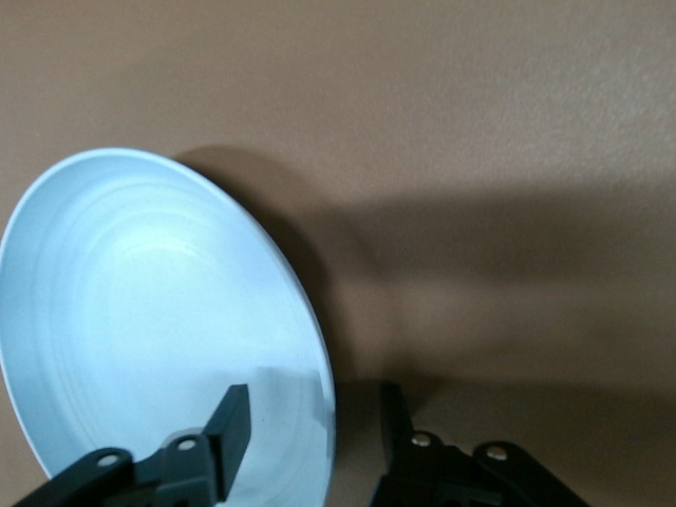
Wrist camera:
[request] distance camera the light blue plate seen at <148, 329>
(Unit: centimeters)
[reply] About 21.0 centimeters
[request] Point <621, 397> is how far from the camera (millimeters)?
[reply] About 127 millimeters
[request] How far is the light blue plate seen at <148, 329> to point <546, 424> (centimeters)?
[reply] About 18.5 centimeters
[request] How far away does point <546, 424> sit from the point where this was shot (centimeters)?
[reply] About 13.8 centimeters
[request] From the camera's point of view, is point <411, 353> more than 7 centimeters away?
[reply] Yes
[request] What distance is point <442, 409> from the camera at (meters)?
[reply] About 0.153 meters
